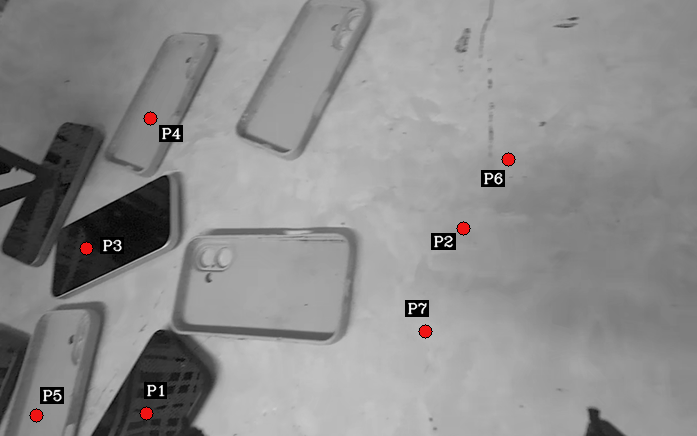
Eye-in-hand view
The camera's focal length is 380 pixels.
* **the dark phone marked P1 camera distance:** 299 mm
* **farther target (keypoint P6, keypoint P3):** Keypoint P3
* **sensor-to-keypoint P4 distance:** 432 mm
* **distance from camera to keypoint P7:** 240 mm
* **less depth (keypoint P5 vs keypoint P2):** Keypoint P2
